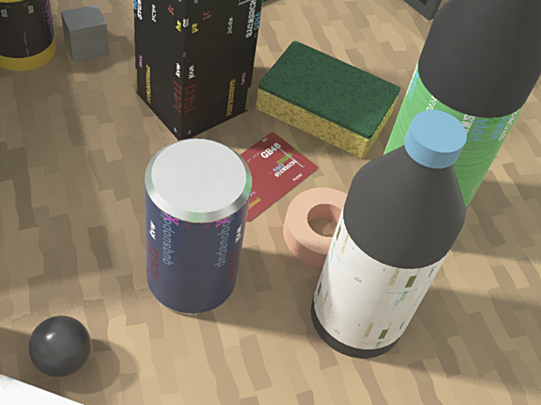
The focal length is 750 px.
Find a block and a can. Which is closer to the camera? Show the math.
Block: at (84, 33), depth ≈ 65.9 cm
Can: at (194, 224), depth ≈ 44.8 cm
Comparison: 44.8 < 65.9
Closer to the camera: can
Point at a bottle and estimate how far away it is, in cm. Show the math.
Pixel: (391, 239)
Edge pixels: (344, 206), (443, 260)
Apparent size = √((443 − 344)² + (260 − 206)²) = 113 px
Physical size ≈ 6.7 cm
Distance = focal length × physical size ÷ apparent size = 750 × 6.7 ÷ 113 = 44.5 cm
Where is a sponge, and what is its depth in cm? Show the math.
Pixel: (327, 98)
Edge pixels: (269, 70), (384, 124)
Apparent size = √((384 − 269)² + (124 − 70)²) = 127 px
Physical size ≈ 11.0 cm
Distance = focal length × physical size ÷ apparent size = 750 × 11.0 ÷ 127 = 65.0 cm
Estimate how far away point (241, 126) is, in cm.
65.6
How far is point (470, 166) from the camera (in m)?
0.52
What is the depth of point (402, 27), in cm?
76.5
